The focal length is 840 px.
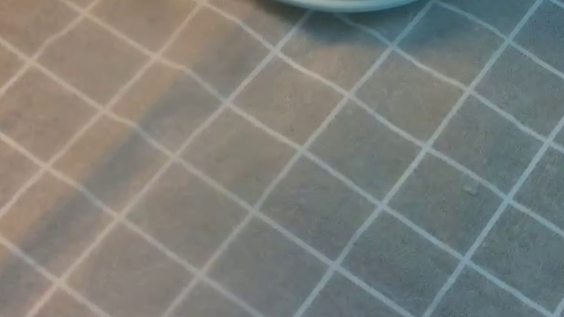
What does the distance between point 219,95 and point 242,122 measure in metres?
0.020

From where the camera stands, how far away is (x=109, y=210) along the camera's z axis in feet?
1.362

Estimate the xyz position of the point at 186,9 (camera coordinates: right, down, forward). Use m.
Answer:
(-0.049, -0.078, 0.464)

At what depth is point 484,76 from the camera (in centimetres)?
43.0

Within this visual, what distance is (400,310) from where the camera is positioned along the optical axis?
38.0cm

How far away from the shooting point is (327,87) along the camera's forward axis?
43.6 cm

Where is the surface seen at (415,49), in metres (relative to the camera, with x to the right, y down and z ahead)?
(0.070, -0.057, 0.442)

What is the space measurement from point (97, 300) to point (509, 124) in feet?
0.700

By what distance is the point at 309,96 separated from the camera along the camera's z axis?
43.4 cm

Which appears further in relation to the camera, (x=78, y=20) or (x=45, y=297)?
(x=78, y=20)

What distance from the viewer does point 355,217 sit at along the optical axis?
0.402 m

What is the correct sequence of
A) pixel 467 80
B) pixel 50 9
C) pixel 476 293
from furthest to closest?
pixel 50 9 > pixel 467 80 > pixel 476 293

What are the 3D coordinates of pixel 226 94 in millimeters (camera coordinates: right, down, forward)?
(-28, -32, 439)

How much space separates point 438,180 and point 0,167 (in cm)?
21.0

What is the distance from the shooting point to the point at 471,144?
0.414 m

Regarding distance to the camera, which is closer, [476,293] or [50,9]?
[476,293]

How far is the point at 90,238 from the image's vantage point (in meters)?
0.409

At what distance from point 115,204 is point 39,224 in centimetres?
3.4

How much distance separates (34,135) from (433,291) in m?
0.208

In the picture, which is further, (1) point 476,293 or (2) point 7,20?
(2) point 7,20

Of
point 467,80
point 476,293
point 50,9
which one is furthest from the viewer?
point 50,9

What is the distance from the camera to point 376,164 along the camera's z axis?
1.358 feet

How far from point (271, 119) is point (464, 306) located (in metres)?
0.134
